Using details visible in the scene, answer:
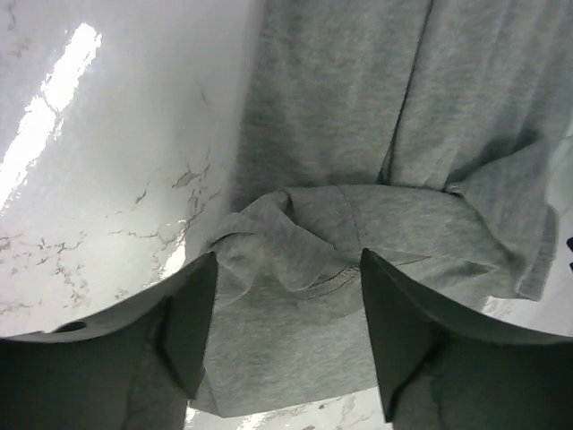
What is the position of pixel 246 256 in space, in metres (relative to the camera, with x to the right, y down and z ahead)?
(-0.020, 0.018, 0.161)

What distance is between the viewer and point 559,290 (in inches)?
13.50

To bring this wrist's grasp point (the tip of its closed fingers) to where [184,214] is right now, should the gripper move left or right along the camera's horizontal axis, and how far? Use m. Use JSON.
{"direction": "left", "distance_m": 0.051}

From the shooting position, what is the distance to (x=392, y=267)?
0.399 feet

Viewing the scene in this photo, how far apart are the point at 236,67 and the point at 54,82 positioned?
7.1 cm

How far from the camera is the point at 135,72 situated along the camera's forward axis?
0.139m

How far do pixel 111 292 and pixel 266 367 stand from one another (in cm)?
9.8

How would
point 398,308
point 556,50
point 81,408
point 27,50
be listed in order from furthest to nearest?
point 556,50, point 27,50, point 398,308, point 81,408

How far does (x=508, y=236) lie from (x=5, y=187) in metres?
0.238

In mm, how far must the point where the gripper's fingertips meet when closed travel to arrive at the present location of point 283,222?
19

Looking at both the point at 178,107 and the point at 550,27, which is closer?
the point at 178,107

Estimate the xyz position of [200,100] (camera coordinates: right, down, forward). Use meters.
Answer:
(-0.040, -0.050, 0.152)

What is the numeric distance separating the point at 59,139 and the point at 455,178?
201 millimetres

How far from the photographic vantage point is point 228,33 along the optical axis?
0.474ft

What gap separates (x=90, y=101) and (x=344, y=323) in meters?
0.178

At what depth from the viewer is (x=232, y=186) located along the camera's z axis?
0.174 m

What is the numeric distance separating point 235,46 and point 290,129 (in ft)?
0.139

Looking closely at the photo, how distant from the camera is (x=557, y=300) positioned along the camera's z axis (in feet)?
1.151

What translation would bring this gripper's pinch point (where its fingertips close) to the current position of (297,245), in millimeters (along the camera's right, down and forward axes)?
(5, -6, 9)

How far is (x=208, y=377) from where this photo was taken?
7.98 inches

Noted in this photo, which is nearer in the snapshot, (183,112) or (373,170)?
(183,112)

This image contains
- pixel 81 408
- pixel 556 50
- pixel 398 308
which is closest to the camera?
pixel 81 408

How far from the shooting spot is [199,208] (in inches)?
6.84

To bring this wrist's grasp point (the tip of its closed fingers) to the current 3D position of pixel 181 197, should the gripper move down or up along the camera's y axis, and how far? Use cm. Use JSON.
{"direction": "up", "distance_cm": 2.8}

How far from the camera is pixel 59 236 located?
0.156 m

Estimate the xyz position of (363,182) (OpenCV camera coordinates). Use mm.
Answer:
(38, -18, 186)

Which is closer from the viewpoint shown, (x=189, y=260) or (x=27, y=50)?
(x=27, y=50)
